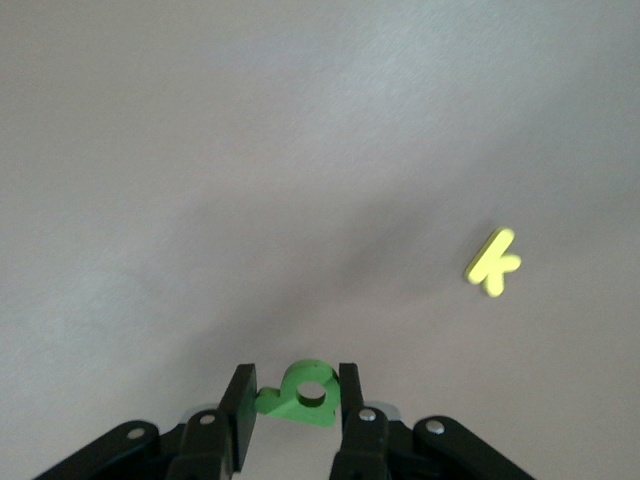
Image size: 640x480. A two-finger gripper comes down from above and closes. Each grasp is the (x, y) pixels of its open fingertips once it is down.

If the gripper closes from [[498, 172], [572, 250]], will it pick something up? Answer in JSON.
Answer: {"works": false, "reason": "misses"}

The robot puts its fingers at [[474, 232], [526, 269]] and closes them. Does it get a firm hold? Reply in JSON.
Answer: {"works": true}

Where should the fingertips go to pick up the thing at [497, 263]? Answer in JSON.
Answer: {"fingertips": [[463, 239], [526, 280]]}

